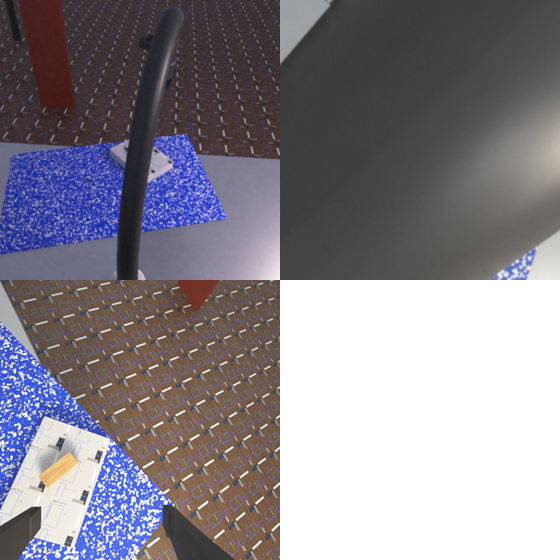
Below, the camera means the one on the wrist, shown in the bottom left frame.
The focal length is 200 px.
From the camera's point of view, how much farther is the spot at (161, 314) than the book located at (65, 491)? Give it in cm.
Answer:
Roughly 103.5 cm.
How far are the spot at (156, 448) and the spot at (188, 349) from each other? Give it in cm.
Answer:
Roughly 73.2 cm.
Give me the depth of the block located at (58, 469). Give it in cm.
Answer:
Roughly 33.1 cm.
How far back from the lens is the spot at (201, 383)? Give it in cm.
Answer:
Roughly 132.0 cm.
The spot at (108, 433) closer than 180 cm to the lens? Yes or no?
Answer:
Yes.
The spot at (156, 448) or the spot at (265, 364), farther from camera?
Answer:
The spot at (265, 364).
